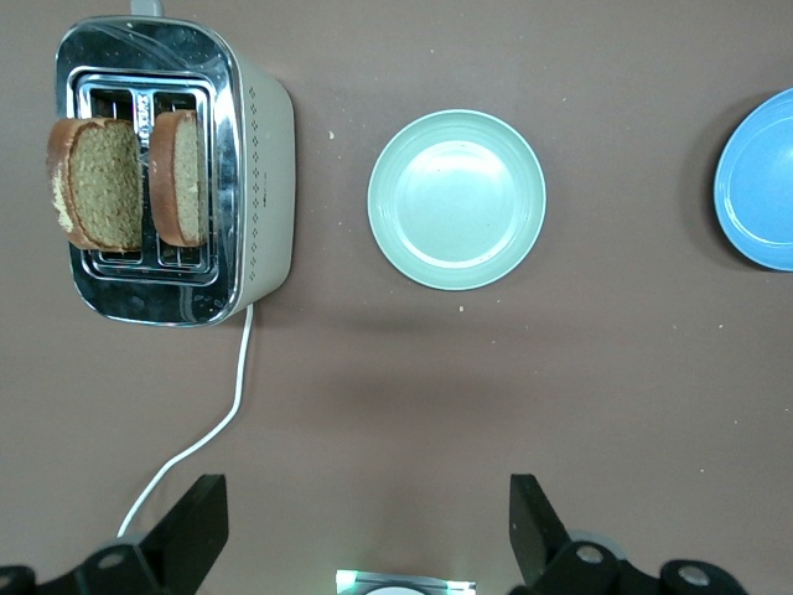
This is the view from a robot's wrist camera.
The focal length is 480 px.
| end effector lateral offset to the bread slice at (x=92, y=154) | left 22.6 cm |
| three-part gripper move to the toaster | left 19.8 cm; up 22.6 cm; forward 22.6 cm |
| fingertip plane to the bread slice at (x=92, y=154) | 21.4 cm |
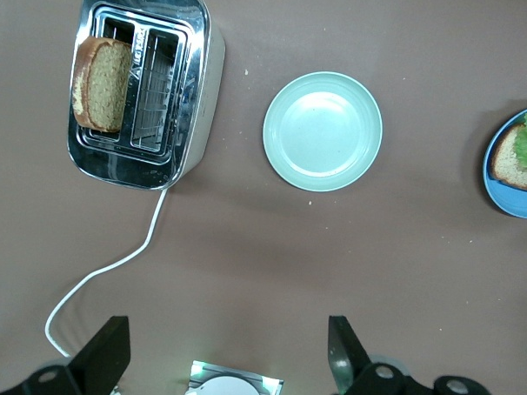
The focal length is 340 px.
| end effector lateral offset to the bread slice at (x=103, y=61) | left 15.3 cm |
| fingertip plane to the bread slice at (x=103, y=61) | 22.0 cm |
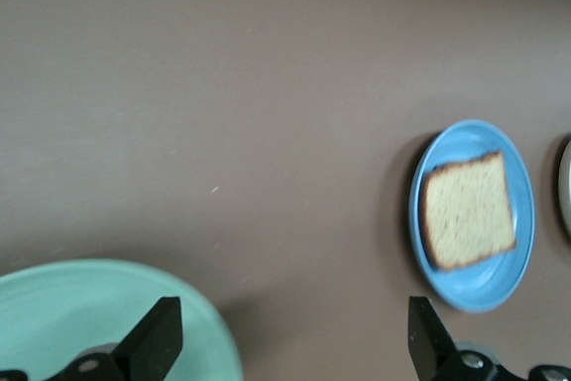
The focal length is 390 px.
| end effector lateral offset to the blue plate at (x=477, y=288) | right 17.9 cm |
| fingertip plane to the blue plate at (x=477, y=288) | 23.9 cm |
